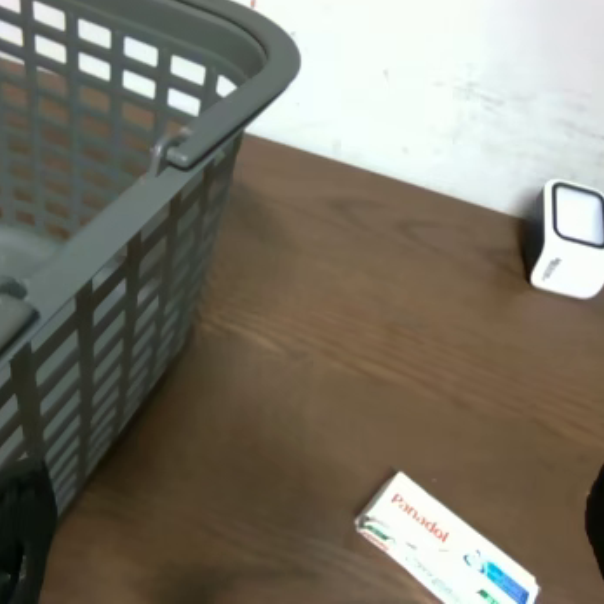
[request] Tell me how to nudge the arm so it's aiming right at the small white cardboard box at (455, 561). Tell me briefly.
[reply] Roughly 9.7cm to the right and 27.2cm down.
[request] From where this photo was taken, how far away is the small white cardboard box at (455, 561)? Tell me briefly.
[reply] About 39.5cm from the camera.
